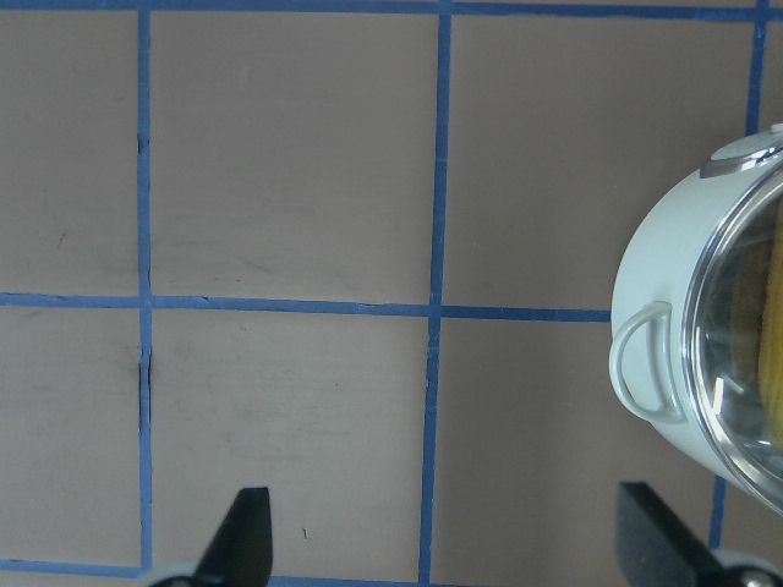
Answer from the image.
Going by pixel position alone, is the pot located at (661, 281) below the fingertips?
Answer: no
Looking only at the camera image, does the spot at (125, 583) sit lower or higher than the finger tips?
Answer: lower
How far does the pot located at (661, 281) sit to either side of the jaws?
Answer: 15.4 cm to the right
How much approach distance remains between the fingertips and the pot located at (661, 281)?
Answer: 19.8 cm
